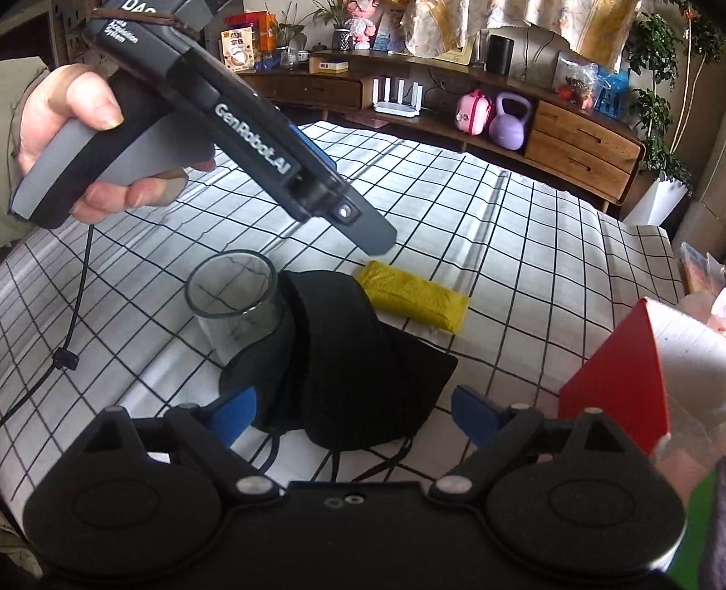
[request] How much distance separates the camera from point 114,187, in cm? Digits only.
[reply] 12.9
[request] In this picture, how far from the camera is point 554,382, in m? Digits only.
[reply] 0.216
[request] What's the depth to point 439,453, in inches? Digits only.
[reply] 7.3
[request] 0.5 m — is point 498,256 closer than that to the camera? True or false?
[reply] true
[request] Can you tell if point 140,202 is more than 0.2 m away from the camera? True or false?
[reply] false
